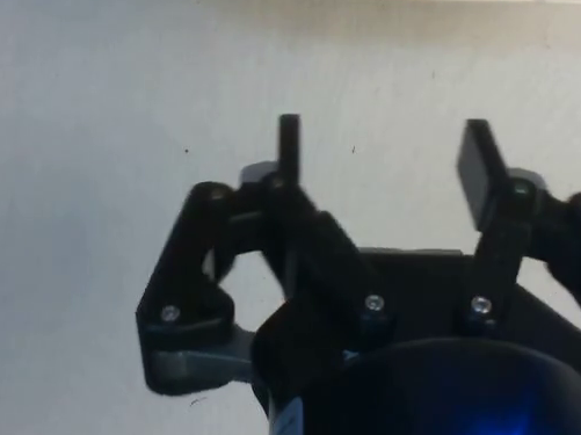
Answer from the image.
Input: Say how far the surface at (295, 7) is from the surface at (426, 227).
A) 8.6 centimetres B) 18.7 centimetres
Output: B
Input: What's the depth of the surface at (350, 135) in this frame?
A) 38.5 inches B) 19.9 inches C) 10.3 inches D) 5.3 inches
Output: B
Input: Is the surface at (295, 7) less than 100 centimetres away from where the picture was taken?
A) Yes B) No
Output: A
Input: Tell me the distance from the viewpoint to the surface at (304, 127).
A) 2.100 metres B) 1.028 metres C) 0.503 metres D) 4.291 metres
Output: C
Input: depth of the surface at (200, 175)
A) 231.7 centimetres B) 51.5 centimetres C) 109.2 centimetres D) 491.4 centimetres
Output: B
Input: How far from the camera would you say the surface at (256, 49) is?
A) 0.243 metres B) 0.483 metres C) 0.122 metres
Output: B
